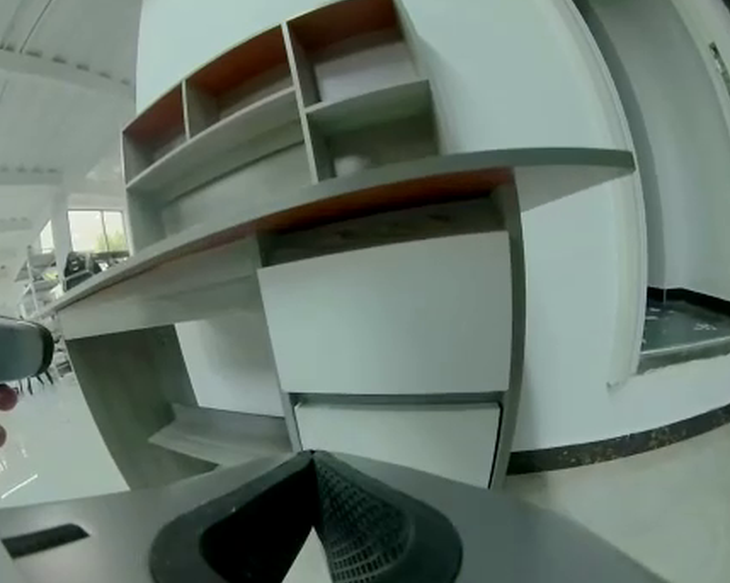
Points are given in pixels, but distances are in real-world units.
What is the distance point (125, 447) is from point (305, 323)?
0.753m

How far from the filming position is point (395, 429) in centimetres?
22.5

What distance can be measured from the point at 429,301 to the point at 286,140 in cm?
59.8

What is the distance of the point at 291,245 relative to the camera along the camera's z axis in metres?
0.236

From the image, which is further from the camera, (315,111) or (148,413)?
(148,413)

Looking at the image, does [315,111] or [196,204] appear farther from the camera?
[196,204]

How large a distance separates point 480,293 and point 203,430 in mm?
734

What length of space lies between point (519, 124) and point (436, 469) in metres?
0.677

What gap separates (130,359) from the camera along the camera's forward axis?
519 millimetres

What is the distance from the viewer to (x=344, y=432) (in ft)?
0.768

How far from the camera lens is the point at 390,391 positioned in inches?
8.14

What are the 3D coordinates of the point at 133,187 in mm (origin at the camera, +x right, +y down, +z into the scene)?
(-678, -349, 578)

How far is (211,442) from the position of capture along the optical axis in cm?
49.6

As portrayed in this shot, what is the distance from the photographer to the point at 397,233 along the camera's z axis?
8.43 inches

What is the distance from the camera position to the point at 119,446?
0.424 metres

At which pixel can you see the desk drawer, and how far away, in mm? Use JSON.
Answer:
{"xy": [388, 316], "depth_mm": 200}

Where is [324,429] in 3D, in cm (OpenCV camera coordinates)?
(-3.9, 14.1, 23.7)

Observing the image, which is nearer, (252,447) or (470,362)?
(470,362)
